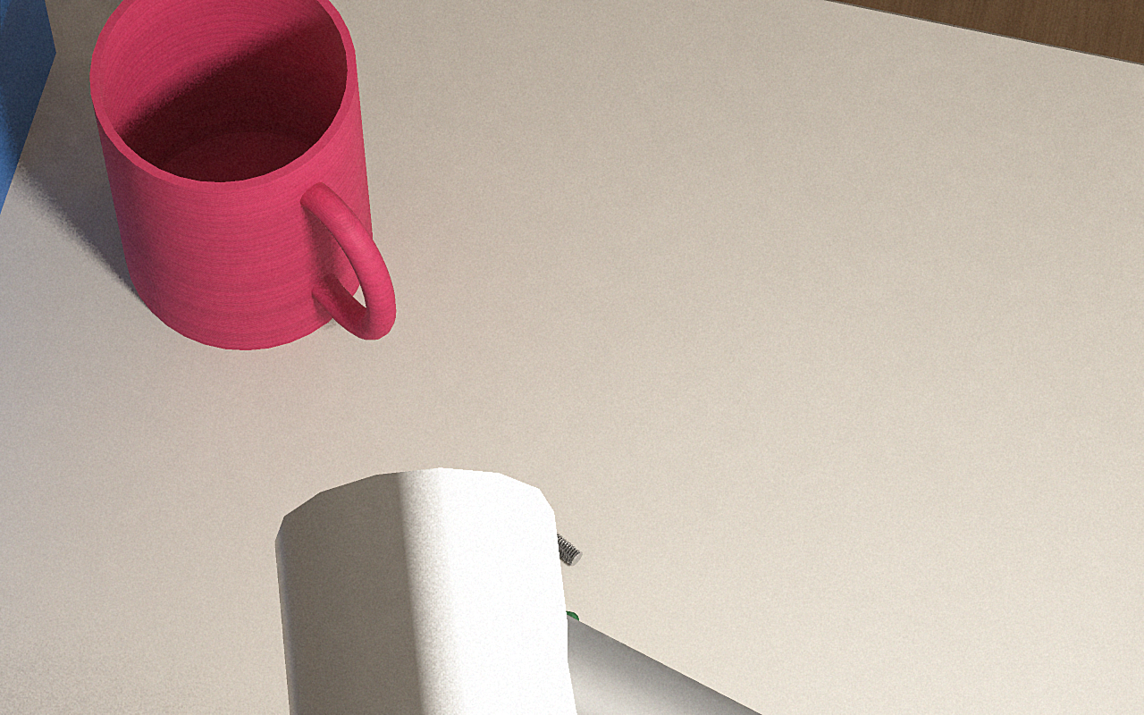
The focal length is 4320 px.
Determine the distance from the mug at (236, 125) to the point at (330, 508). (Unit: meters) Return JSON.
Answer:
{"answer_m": 0.48}
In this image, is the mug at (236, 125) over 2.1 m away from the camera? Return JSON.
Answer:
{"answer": false}
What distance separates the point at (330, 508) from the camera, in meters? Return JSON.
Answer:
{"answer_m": 1.02}
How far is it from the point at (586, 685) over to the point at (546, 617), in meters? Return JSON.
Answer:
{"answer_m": 0.02}
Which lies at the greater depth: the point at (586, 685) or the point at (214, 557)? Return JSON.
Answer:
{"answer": "point at (214, 557)"}
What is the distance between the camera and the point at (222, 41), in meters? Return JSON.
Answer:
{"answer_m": 1.43}
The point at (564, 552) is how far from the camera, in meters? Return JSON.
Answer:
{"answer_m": 1.41}
